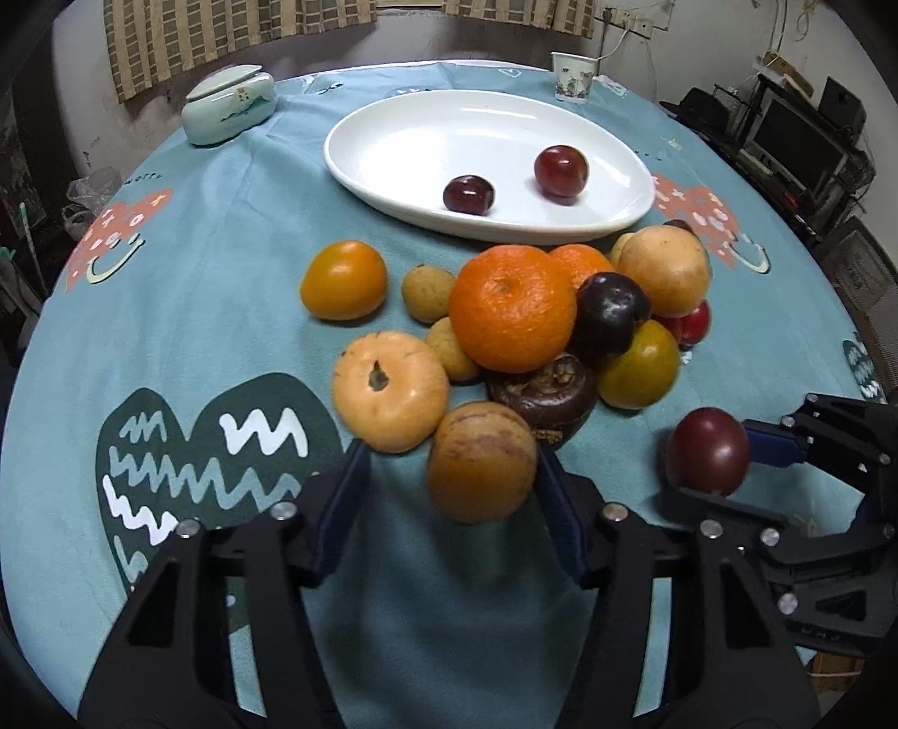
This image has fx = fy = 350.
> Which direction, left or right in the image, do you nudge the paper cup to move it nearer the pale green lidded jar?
left
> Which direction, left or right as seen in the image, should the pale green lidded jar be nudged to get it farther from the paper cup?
left
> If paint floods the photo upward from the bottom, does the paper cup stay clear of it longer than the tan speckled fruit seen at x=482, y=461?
yes
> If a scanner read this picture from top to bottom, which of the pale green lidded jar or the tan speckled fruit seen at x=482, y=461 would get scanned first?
the pale green lidded jar
